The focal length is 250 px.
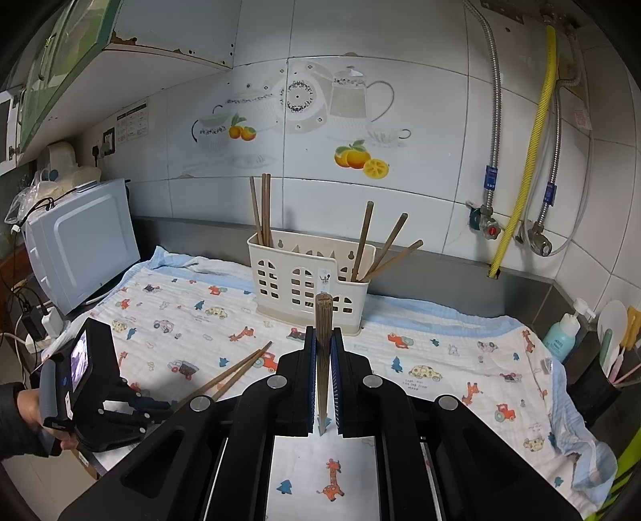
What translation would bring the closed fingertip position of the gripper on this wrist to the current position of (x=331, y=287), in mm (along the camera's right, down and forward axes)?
(16, -15, 236)

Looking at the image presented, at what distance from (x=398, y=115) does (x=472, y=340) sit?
430mm

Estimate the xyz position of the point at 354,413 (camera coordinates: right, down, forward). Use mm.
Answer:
(11, 44, 68)

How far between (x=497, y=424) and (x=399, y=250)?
0.358 metres

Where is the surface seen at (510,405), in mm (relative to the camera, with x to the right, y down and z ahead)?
(299, 209, 257)

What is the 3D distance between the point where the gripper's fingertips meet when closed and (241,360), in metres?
0.266

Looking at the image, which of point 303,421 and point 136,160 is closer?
point 303,421

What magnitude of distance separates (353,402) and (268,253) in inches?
12.43

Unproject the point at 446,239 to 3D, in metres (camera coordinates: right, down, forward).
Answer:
(0.248, -0.066, 0.433)

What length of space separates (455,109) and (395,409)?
46.1 centimetres

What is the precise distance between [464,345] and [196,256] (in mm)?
634

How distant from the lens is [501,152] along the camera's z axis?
31.6cm

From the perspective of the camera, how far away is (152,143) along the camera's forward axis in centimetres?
47.3

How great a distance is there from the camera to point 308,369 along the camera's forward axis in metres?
0.085

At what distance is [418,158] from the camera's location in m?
0.377

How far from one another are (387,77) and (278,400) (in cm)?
46.8

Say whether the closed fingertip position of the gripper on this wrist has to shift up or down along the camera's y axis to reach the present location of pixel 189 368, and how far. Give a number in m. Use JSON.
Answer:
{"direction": "down", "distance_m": 0.109}

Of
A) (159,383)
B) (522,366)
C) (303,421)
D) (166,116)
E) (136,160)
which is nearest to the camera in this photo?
(303,421)

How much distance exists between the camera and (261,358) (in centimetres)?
35.5

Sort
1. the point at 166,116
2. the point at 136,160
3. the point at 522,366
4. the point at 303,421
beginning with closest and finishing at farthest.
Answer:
1. the point at 303,421
2. the point at 522,366
3. the point at 166,116
4. the point at 136,160

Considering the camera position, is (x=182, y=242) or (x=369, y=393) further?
(x=182, y=242)

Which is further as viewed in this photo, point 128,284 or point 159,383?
point 128,284

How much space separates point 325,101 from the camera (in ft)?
1.193

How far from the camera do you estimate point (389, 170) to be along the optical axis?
0.401 metres

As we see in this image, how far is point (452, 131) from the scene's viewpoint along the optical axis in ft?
1.093

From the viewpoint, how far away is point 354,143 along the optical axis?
394 mm

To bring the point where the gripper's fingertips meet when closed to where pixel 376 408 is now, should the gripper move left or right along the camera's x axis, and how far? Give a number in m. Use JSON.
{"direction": "right", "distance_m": 0.017}
